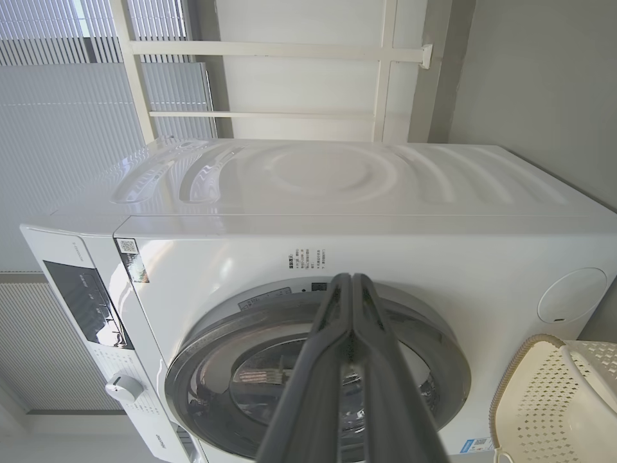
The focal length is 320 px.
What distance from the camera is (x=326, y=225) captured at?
38.3 centimetres

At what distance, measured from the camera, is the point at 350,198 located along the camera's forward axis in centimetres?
43.9

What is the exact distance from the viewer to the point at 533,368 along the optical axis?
444 millimetres

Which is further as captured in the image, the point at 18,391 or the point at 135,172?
the point at 18,391

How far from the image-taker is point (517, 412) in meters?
0.495

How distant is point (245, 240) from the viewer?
374 millimetres

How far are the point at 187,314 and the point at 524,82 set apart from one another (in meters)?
0.775

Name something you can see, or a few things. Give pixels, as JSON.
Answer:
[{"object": "basket", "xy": [600, 405]}]

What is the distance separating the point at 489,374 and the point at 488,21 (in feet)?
2.786

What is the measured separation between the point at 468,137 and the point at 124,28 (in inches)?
41.16

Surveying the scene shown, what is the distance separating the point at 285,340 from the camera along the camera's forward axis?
1.377ft

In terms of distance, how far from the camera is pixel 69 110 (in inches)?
43.83

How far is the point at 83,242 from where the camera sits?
15.38 inches

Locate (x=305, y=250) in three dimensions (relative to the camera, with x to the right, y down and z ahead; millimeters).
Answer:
(-2, 23, 375)

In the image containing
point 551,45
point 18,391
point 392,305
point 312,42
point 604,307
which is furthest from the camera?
point 18,391

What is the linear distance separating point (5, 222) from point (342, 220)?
1582mm

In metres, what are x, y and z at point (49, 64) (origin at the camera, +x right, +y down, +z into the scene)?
(-0.825, -0.533, 1.045)

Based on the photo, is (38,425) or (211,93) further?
(38,425)
